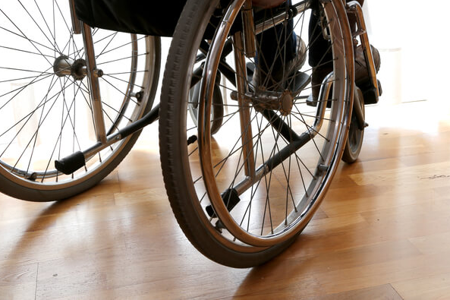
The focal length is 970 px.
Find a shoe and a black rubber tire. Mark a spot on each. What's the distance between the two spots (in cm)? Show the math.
Shoe: at (357, 73), depth: about 223.9 cm
Black rubber tire: at (177, 110), depth: about 157.8 cm
Gap across the image: about 37.3 cm
Depth gap = 223.9 - 157.8 = 66.1 cm
Total distance = sqrt(gap across the image^2 + depth gap^2) = sqrt(37.3^2 + 66.1^2) = 75.9 cm
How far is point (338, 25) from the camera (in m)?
1.924
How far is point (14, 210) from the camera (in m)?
2.094
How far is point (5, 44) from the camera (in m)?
2.355
